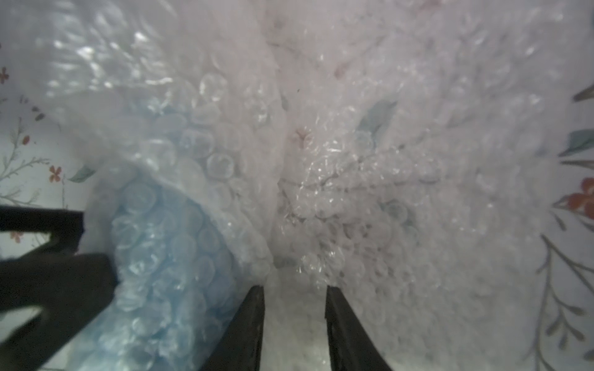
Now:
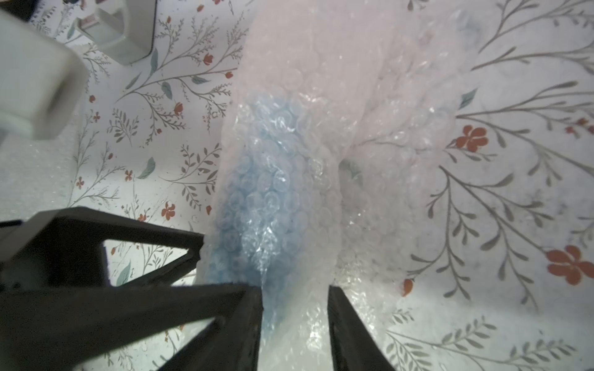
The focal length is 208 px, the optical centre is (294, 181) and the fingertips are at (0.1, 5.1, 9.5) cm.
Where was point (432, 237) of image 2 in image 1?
[511, 332]
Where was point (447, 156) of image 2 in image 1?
[552, 220]
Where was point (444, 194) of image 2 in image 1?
[540, 274]
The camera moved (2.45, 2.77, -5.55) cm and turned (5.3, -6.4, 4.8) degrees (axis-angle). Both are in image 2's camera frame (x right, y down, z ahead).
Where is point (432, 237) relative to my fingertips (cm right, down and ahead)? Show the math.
Match in image 1: (511, 332)
Lens distortion: small
Without the rotation = (511, 332) rotated by (-5.3, 6.4, -4.8) degrees = (604, 365)
Disparity in x = 604 − 432 = 172 px
Pixels from centre = 604 − 294 = 310 px
Depth = (focal length × move right − pixels from centre × move ahead) ÷ disparity = (208 × 2.45 − 310 × (-5.55)) ÷ 172 = (509.6 − (-1720.5)) ÷ 172 = 2230.1 ÷ 172 = 13.0 cm
Right of the camera ≈ 8.7 cm
Down from the camera ≈ 3.2 cm
From the fingertips = (right, down, depth) − fingertips = (8.7, 3.2, 13.0) − (0.1, 5.1, 9.5) = (8.6, -1.9, 3.5) cm
Would closing now pinch that exact spot? no
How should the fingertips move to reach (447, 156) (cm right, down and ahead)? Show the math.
Match in image 1: (552, 220)
Lens distortion: small
Without the rotation = (552, 220) rotated by (-5.3, 6.4, -4.8) degrees = (631, 222)
Disparity in x = 631 − 447 = 184 px
Pixels from centre = 631 − 294 = 337 px
Depth = (focal length × move right − pixels from centre × move ahead) ÷ disparity = (208 × 2.45 − 337 × (-5.55)) ÷ 184 = (509.6 − (-1870.35)) ÷ 184 = 2379.95 ÷ 184 = 12.9 cm
Right of the camera = (x − centre x) × depth ÷ focal length = (447 − 294) × 12.9 ÷ 208 = 9.5 cm
Down from the camera = (y − centre y) × depth ÷ focal length = (156 − 181) × 12.9 ÷ 208 = -1.6 cm
From the fingertips = (right, down, depth) − fingertips = (9.5, -1.6, 12.9) − (0.1, 5.1, 9.5) = (9.4, -6.7, 3.4) cm
Would closing now pinch that exact spot? no
